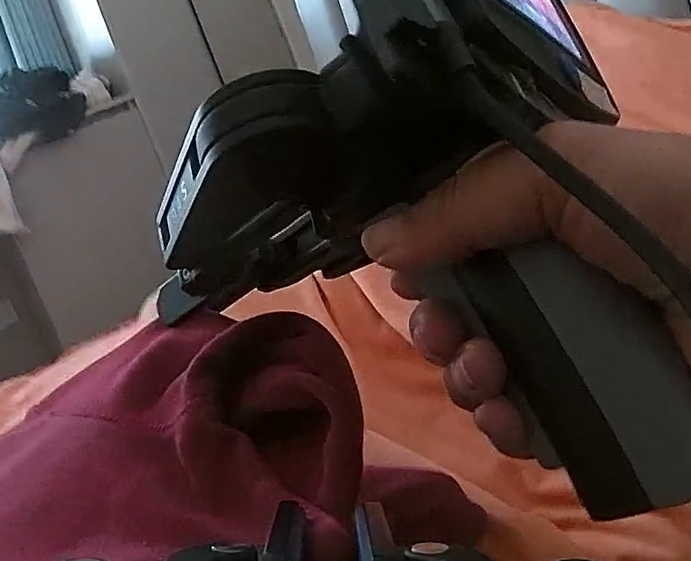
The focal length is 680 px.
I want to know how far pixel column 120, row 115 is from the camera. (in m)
It's roughly 1.799m from the lens.
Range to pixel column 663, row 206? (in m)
That's 0.120m.
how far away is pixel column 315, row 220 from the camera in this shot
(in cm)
Depth: 20.1cm.
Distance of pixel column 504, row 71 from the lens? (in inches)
About 5.3in from the camera.
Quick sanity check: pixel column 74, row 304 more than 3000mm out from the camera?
nope
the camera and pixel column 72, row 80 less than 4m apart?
yep
